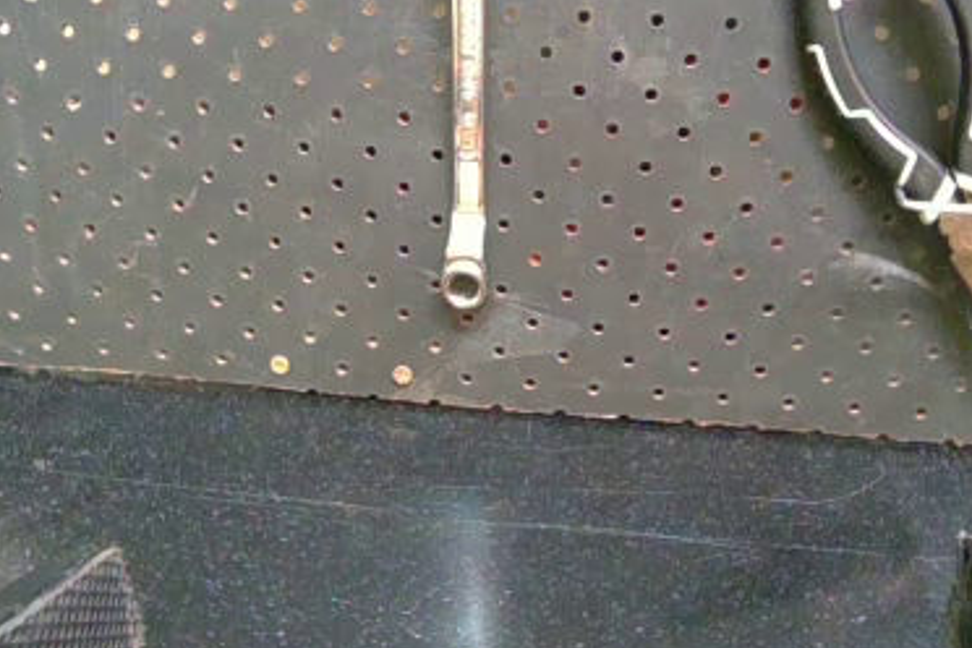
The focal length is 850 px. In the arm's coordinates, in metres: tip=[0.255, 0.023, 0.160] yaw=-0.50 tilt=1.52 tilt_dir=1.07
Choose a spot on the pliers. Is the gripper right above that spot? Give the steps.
Pliers: at (962, 199)
Spot straight below the gripper: below the picture
Error right in the picture ~ 0.142 m
Error up in the picture ~ 0.214 m
Picture right, in the arm's axes = (cos(yaw), sin(yaw)) = (cos(-0.50), sin(-0.50)) = (0.878, -0.479)
Picture up, in the arm's axes = (-sin(yaw), cos(yaw)) = (0.479, 0.878)
Move = error right * picture right + error up * picture up = 0.142 * (0.878, -0.479) + 0.214 * (0.479, 0.878) = (0.227, 0.120) m
New position = tip + move = (0.255, 0.023) + (0.227, 0.120) = (0.482, 0.143) m
Length of the move = sqrt(0.227**2 + 0.120**2) = 0.257 m
Lined up (within 0.02 m)? 0.257 >= 0.02, so no
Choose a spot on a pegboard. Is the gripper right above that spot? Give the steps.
Pegboard: at (103, 1)
Spot straight below the gripper: below the picture
Error right in the picture ~ -0.175 m
Error up in the picture ~ 0.250 m
Picture right, in the arm's axes = (cos(yaw), sin(yaw)) = (cos(-0.50), sin(-0.50)) = (0.878, -0.479)
Picture up, in the arm's axes = (-sin(yaw), cos(yaw)) = (0.479, 0.878)
Move = error right * picture right + error up * picture up = -0.175 * (0.878, -0.479) + 0.250 * (0.479, 0.878) = (-0.034, 0.303) m
New position = tip + move = (0.255, 0.023) + (-0.034, 0.303) = (0.221, 0.326) m
Length of the move = sqrt((-0.034)**2 + 0.303**2) = 0.305 m
Lined up (within 0.02 m)? 0.305 >= 0.02, so no
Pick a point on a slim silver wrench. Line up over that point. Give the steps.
Slim silver wrench: at (463, 299)
Spot straight below the gripper: below the picture
Error right in the picture ~ -0.034 m
Error up in the picture ~ 0.216 m
Picture right, in the arm's axes = (cos(yaw), sin(yaw)) = (cos(-0.50), sin(-0.50)) = (0.878, -0.479)
Picture up, in the arm's axes = (-sin(yaw), cos(yaw)) = (0.479, 0.878)
Move = error right * picture right + error up * picture up = -0.034 * (0.878, -0.479) + 0.216 * (0.479, 0.878) = (0.074, 0.206) m
New position = tip + move = (0.255, 0.023) + (0.074, 0.206) = (0.329, 0.229) m
Length of the move = sqrt(0.074**2 + 0.206**2) = 0.219 m
Lined up before moving (within 0.02 m)? 0.219 >= 0.02, so no
